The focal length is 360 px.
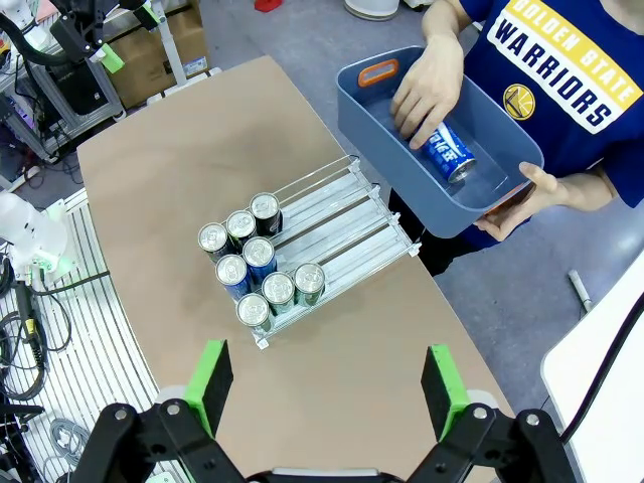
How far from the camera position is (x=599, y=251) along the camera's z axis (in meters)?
1.796

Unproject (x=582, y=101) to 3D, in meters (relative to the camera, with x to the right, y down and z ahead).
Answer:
(0.408, -0.235, 0.427)

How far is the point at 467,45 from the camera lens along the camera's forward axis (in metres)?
2.199

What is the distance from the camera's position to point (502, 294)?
5.526 ft

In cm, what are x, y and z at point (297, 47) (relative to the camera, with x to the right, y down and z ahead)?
(-15.0, -129.4, 205.2)

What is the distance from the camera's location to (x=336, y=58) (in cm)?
204.2

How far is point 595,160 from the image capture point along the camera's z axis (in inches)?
19.45

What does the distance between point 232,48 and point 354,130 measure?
1.963m

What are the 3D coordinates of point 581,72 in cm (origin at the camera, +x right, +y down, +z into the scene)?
(39.5, -27.1, 40.0)

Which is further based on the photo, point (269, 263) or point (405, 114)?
point (269, 263)

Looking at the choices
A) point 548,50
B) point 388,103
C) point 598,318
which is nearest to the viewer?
point 548,50

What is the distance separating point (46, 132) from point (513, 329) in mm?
2742

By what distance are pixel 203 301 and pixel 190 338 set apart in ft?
0.260

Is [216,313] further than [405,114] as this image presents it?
Yes

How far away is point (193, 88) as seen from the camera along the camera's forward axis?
2.837ft

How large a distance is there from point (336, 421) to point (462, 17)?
0.816 metres

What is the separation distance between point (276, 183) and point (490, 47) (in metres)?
0.524

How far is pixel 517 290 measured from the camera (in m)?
1.696

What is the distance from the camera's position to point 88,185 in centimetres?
75.7

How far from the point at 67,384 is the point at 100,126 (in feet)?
5.419

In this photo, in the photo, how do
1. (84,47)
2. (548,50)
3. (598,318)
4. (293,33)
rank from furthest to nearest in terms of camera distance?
(293,33) → (598,318) → (548,50) → (84,47)

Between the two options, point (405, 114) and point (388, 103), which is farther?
point (388, 103)

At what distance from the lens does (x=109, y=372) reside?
75.2cm
